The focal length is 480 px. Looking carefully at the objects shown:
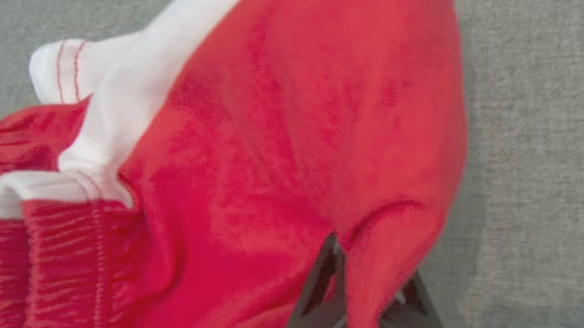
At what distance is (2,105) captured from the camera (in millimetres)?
212

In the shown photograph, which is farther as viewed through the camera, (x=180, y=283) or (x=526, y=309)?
(x=180, y=283)

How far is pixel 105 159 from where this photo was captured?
14.0cm

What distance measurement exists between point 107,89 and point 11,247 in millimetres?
51

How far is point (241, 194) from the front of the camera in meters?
0.13

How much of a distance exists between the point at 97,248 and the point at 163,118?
0.04 m

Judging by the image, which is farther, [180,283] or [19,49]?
[19,49]

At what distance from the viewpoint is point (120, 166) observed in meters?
0.14

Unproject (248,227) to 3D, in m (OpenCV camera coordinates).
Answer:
(-0.011, 0.017, 0.130)

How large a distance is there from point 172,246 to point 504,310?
93 millimetres

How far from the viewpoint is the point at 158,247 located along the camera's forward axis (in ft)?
0.46

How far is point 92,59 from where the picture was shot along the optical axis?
17.0cm

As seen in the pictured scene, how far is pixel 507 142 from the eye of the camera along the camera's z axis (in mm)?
133

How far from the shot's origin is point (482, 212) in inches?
5.09

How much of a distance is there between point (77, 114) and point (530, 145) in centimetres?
13.6

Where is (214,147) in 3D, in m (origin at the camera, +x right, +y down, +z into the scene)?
(-0.020, -0.004, 0.130)

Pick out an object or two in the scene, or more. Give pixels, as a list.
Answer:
- red shorts (267, 177)
